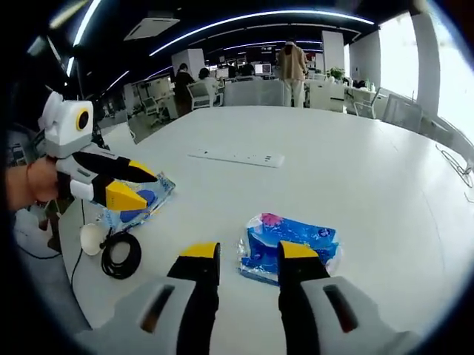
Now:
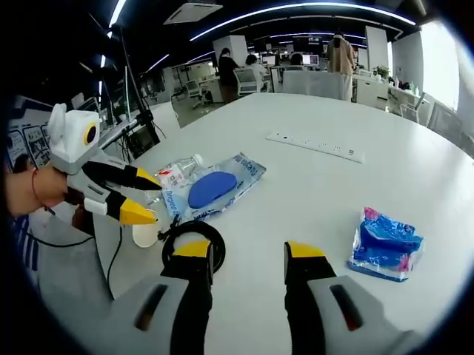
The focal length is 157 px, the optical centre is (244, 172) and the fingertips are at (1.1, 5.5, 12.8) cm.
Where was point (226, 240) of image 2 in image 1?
[143, 248]
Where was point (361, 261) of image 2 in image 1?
[253, 268]
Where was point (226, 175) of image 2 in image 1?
[148, 192]
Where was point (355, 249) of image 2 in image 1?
[244, 256]
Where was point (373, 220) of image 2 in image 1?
[273, 226]
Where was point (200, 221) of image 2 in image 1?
[126, 232]
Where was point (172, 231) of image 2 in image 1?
[107, 241]
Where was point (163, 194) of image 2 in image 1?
[103, 212]
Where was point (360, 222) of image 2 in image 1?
[246, 230]
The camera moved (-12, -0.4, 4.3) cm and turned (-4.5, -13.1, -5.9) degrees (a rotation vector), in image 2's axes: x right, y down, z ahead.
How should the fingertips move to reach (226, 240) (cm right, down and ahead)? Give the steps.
In image 1: (143, 248)
Lens distortion: too large to triangulate
Depth by eye ≈ 23.2 cm
Right of the camera ≈ -3.0 cm
Down from the camera ≈ 10.8 cm
From the fingertips = (right, down, depth) - fingertips = (-3.0, 10.8, 23.2) - (1.1, 5.5, 12.8) = (-4.1, 5.3, 10.4) cm
Between the fingers? no
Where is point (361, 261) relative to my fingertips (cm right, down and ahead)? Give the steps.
In image 1: (253, 268)
Lens distortion: too large to triangulate
Depth by eye ≈ 14.5 cm
Right of the camera ≈ 16.2 cm
Down from the camera ≈ 12.4 cm
From the fingertips = (right, down, depth) - fingertips = (16.2, 12.4, 14.5) - (1.1, 5.5, 12.8) = (15.1, 6.9, 1.7) cm
Between the fingers? no
